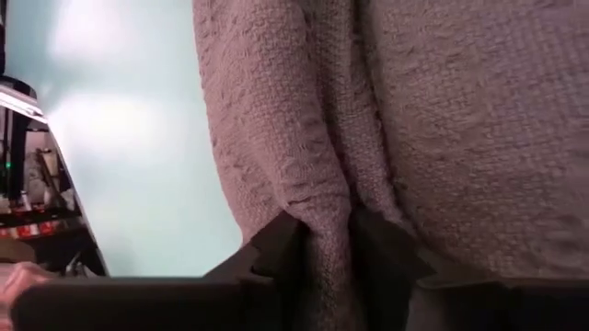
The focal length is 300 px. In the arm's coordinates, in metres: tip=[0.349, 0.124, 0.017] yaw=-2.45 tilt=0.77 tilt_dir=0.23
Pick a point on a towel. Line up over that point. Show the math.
Towel: pixel (327, 207)
Spot straight below the gripper: (348, 210)
Offset right in the image ≈ 0.011 m, after correcting for the viewing angle (in raw pixels, the point is left of the landing spot)
Offset up in the image ≈ 0.007 m
Image right, in the arm's axes = (cos(yaw), sin(yaw)) = (cos(-2.45), sin(-2.45)) = (-0.770, -0.638)
Image up, in the arm's axes = (-sin(yaw), cos(yaw)) = (0.638, -0.770)
Move = offset right * image right + offset up * image up = 0.011 * (-0.770, -0.638) + 0.007 * (0.638, -0.770) = (-0.004, -0.012) m
Target = tip + move = (0.349, 0.124) + (-0.004, -0.012) = (0.345, 0.112) m
Length of the move = sqrt((-0.004)^2 + (-0.012)^2) = 0.013 m
Lined up already (within 0.02 m)? 0.013 < 0.02, so yes
